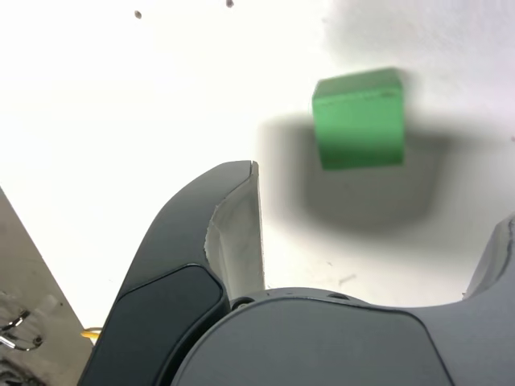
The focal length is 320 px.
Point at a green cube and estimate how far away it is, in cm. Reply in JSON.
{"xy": [358, 112], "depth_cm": 14.6}
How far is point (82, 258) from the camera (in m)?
0.337
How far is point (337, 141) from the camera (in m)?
0.156
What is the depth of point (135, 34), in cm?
19.3
